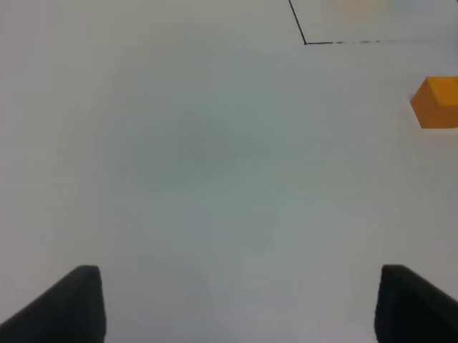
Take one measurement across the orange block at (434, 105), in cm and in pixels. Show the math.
True size ≈ 5.1 cm
Edge pixels: (434, 77), (434, 128)
Apparent size = 128 - 77 = 51 px
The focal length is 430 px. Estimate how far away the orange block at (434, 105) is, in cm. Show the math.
Distance from the camera = focal length × true size / apparent size = 430 × 5.1 / 51 = 43.0 cm
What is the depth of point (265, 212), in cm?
37.0
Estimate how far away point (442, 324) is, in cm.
9.1
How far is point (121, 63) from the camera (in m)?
0.467
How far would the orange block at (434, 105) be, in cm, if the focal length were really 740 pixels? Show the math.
Distance from the camera = focal length × true size / apparent size = 740 × 5.1 / 51 = 74.0 cm
